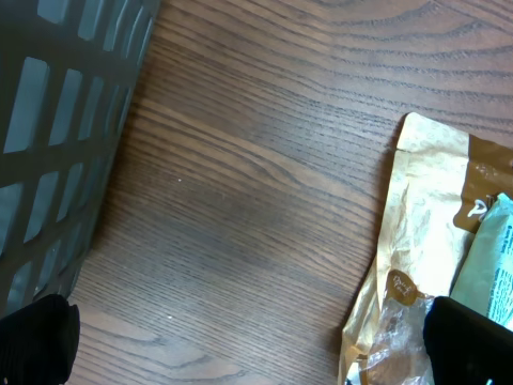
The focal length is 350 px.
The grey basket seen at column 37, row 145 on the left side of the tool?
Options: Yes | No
Yes
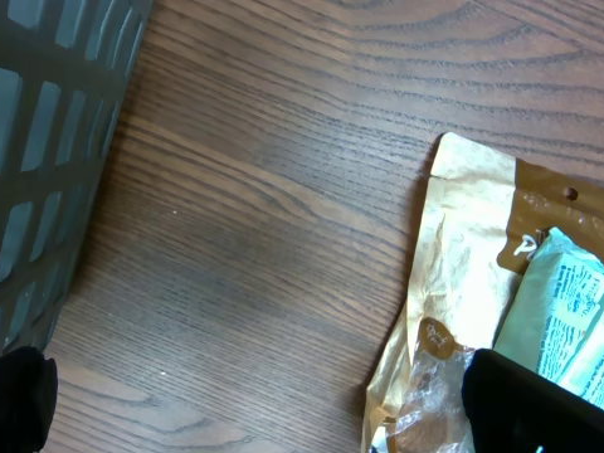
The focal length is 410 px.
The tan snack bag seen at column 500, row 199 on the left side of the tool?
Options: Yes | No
No
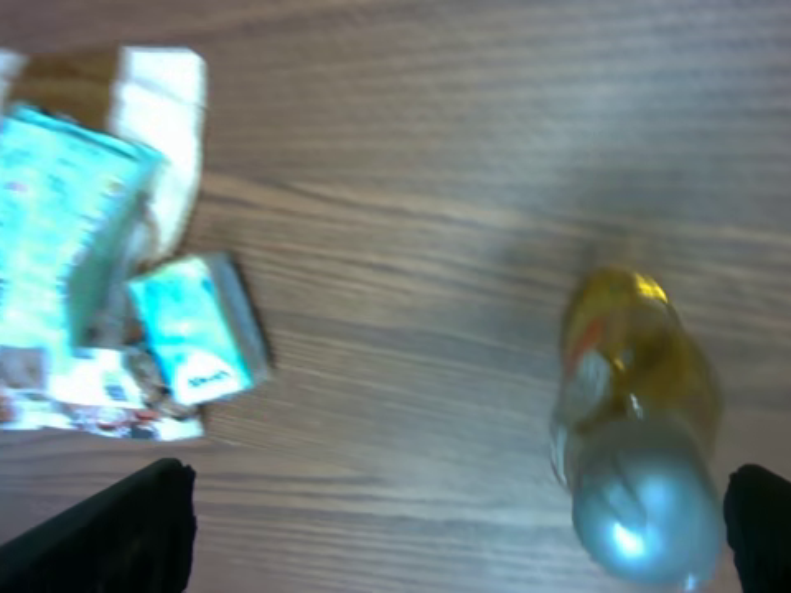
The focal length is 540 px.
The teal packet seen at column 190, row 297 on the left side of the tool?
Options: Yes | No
Yes
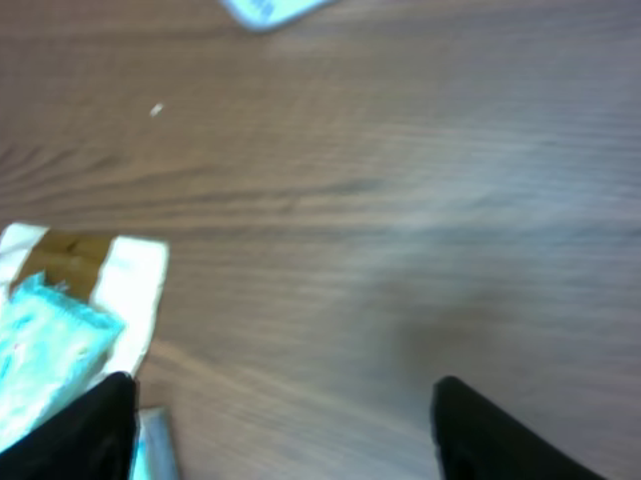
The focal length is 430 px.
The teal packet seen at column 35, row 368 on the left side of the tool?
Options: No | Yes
Yes
